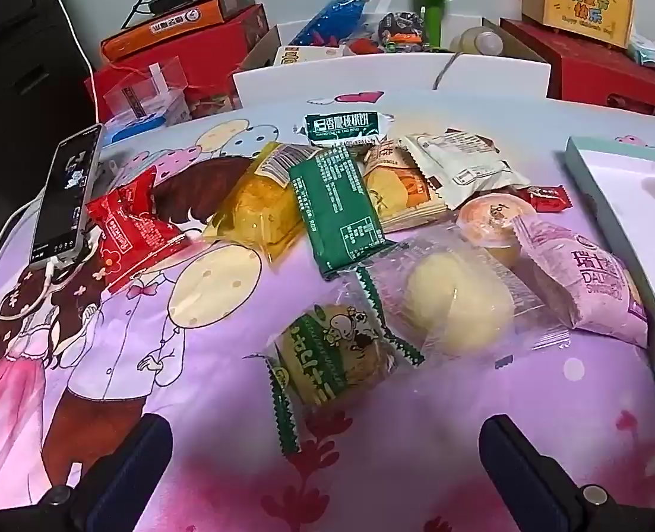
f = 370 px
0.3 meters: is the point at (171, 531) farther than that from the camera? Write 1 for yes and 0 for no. 0
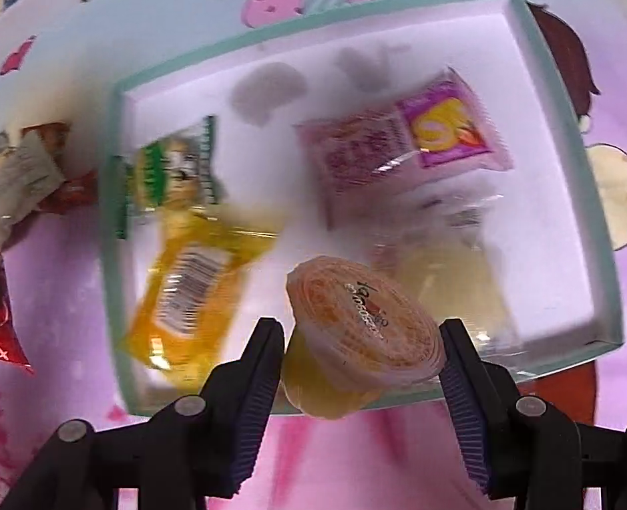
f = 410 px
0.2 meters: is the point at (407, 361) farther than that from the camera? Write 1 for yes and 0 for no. 0
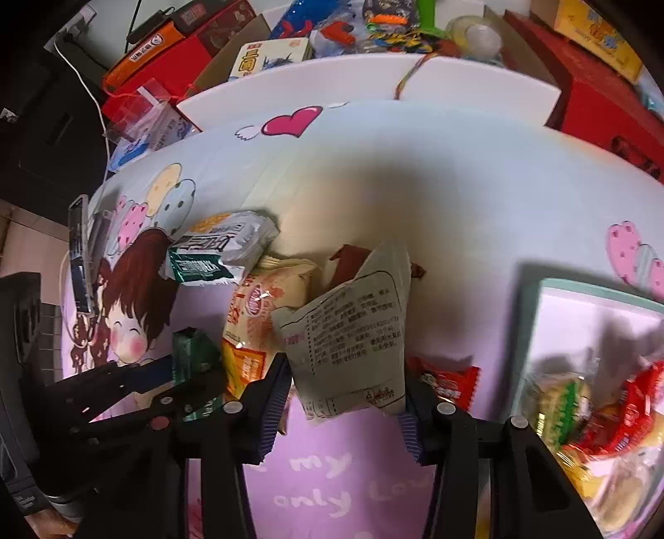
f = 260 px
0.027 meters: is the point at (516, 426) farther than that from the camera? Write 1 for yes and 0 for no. 1
